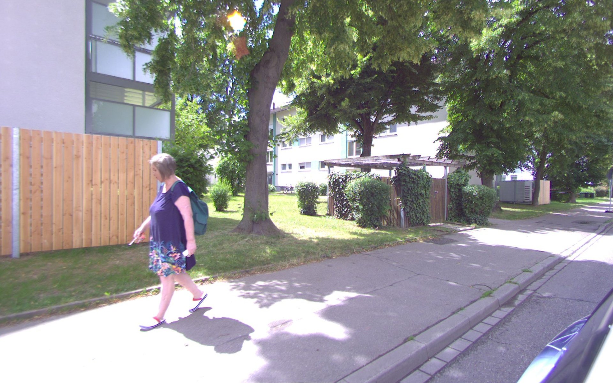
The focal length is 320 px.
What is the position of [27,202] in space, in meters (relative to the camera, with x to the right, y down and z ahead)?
(-4.29, 0.22, 4.96)

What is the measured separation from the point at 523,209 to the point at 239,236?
18832 millimetres

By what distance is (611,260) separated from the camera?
6809 millimetres

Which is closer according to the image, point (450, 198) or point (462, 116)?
point (450, 198)

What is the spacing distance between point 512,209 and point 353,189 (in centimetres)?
1399

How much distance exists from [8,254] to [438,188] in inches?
465

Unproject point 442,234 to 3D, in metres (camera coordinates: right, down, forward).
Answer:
(4.08, 1.30, 9.23)

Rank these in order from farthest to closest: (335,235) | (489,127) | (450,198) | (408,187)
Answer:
(489,127)
(450,198)
(408,187)
(335,235)

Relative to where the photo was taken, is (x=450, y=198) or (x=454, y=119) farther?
(x=454, y=119)

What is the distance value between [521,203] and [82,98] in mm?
27022

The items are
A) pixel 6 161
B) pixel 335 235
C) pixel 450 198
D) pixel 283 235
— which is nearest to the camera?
pixel 6 161

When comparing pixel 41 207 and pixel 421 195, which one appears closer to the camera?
pixel 41 207

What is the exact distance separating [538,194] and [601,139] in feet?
17.7

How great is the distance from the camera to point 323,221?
10.7 metres

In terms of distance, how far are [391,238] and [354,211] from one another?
241cm

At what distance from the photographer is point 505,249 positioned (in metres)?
7.43

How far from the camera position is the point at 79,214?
212 inches

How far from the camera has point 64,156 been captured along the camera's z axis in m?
5.27

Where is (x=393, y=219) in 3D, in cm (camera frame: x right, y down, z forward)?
(304, 101, 1060)

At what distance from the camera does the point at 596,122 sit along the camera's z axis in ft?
48.1

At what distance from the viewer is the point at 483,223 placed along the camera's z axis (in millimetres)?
11807

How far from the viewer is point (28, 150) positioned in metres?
4.95

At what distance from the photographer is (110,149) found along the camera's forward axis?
5632mm
